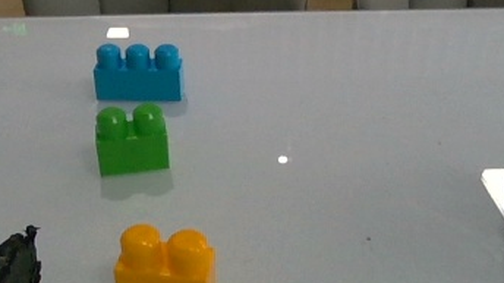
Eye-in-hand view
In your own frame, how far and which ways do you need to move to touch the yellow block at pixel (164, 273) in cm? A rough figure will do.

left by 4 centimetres; down by 22 centimetres; forward by 20 centimetres

